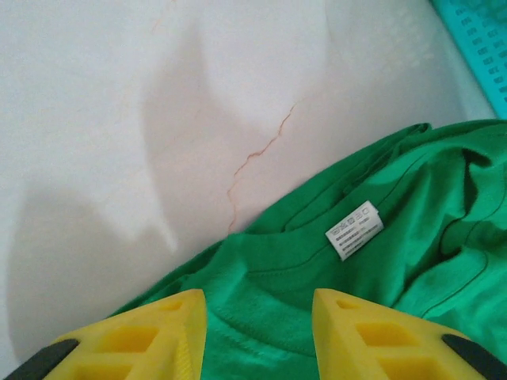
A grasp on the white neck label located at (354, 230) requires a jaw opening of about 1.9 centimeters.
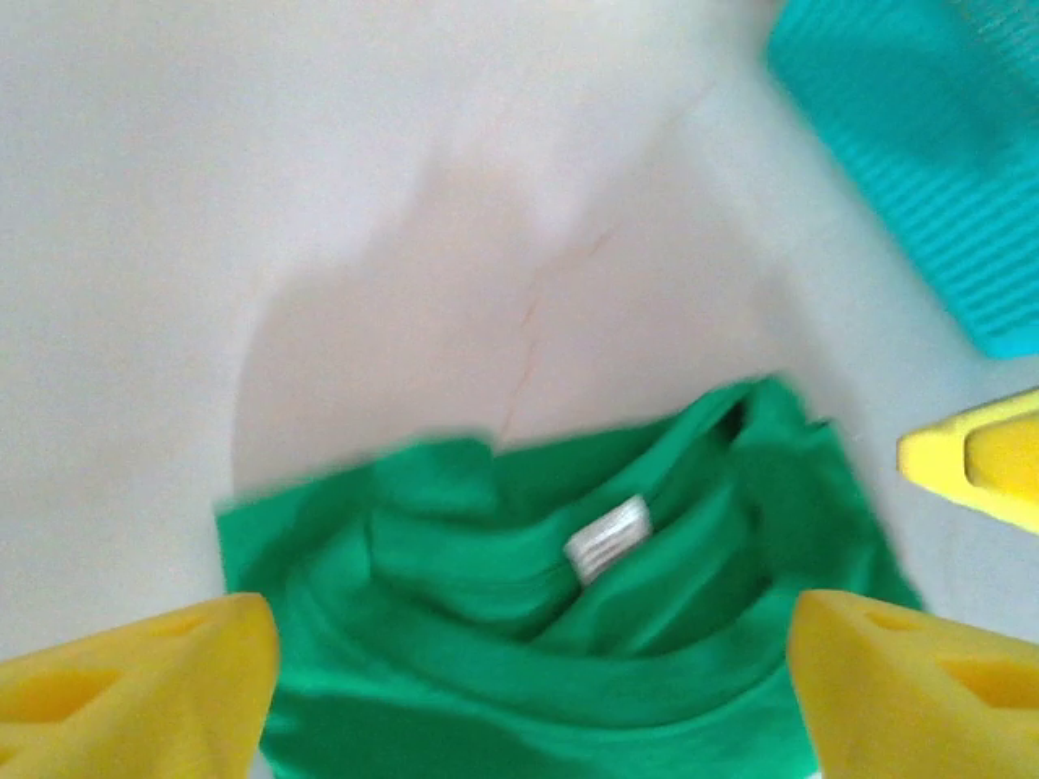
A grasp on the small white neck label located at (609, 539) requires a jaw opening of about 1.6 centimeters.
